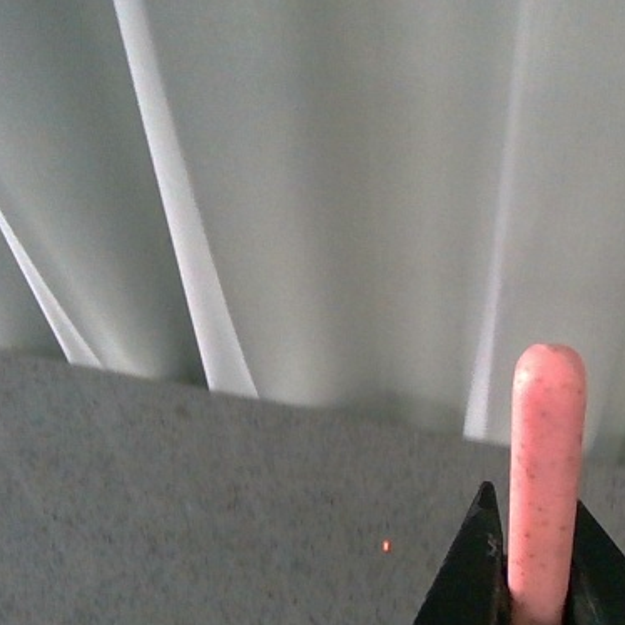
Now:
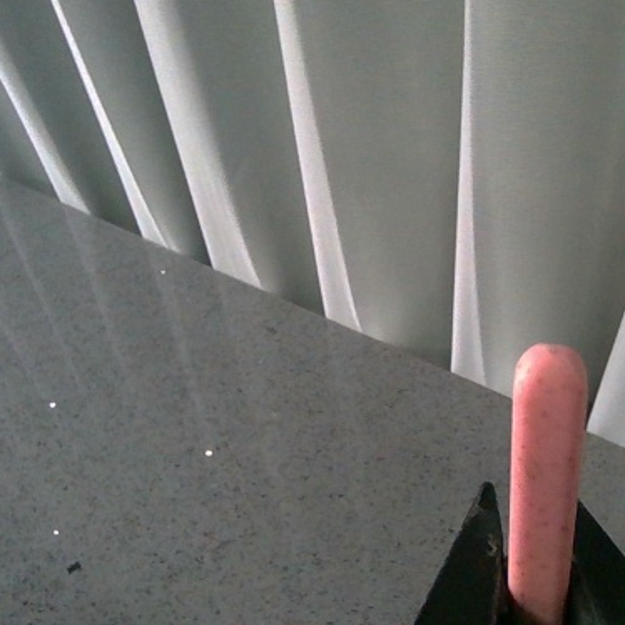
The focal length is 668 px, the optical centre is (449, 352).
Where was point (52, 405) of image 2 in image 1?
out of view
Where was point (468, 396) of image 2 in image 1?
[83, 382]
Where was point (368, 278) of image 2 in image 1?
out of view
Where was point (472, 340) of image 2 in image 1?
[65, 324]
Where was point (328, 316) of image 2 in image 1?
out of view
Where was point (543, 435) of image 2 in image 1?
moved
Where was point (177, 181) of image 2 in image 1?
out of view
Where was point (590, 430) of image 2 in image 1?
[209, 386]
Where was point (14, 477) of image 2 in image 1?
out of view
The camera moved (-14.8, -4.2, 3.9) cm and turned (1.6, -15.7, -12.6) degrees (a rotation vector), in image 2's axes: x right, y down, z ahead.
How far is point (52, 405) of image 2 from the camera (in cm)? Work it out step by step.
Match in image 1: out of view, so can't triangulate
Estimated depth ≈ 51.3 cm
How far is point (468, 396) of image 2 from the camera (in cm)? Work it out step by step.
Match in image 1: (83, 382)
Lens distortion: small
Without the rotation = (83, 382) rotated by (-1.6, 15.7, 12.6) degrees = (293, 343)
Disparity in x = 293 - 468 = -175 px
Pixels from centre = 293 - 449 = -156 px
Depth = (focal length * move right - pixels from centre * move ahead) / disparity = (668 * (-14.8) - (-156) * 3.9) / (-175) = (-9886.4 - (-608.4)) / (-175) = -9278 / (-175) = 53.0 cm
